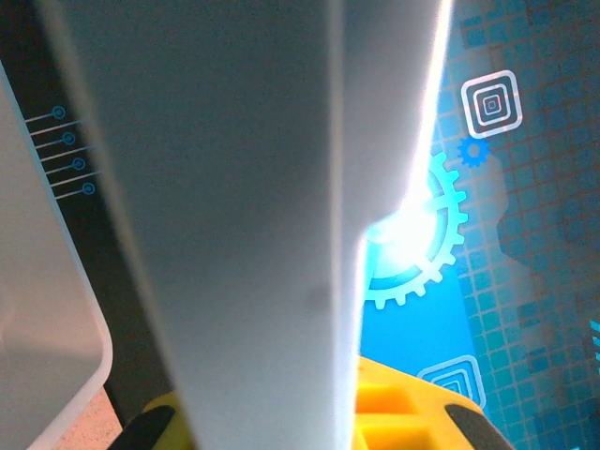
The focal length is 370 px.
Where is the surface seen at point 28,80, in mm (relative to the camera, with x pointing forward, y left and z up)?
(495, 372, 203)

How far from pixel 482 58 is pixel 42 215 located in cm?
60.6

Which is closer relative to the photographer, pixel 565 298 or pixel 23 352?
pixel 23 352

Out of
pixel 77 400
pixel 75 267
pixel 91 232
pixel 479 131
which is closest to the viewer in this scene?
pixel 77 400

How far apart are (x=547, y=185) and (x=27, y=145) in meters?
0.694

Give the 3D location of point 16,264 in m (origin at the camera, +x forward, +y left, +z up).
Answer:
(0.273, 0.215, -0.027)

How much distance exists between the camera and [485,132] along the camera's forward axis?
57.6cm

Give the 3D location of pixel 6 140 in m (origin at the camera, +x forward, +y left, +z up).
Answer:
(0.260, 0.212, 0.064)

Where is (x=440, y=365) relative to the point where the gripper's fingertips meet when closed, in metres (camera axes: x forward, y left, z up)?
(0.537, -0.238, -0.201)

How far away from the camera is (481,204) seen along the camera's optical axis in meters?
0.594

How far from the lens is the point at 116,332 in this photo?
558mm

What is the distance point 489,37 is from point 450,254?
0.340 metres

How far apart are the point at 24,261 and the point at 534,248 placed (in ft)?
2.276

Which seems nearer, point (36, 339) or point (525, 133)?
point (36, 339)

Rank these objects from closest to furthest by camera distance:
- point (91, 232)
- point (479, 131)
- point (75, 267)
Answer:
point (75, 267), point (91, 232), point (479, 131)

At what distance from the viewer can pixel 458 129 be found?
0.572 metres

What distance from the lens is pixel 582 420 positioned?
2.207 ft

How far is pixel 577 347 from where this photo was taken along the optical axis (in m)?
0.652

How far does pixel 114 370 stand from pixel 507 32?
0.800 meters

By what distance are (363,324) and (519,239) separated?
299mm

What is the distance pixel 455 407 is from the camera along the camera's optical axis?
0.061m

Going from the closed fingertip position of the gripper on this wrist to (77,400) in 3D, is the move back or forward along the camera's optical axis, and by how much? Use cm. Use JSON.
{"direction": "forward", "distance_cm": 14.5}

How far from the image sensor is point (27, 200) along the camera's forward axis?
10.57 inches

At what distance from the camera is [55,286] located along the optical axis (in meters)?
0.279

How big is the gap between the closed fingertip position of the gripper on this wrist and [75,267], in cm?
25.6

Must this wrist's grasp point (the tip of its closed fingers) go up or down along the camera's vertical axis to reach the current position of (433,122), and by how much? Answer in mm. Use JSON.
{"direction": "up", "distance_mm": 199}

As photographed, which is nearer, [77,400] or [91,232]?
[77,400]
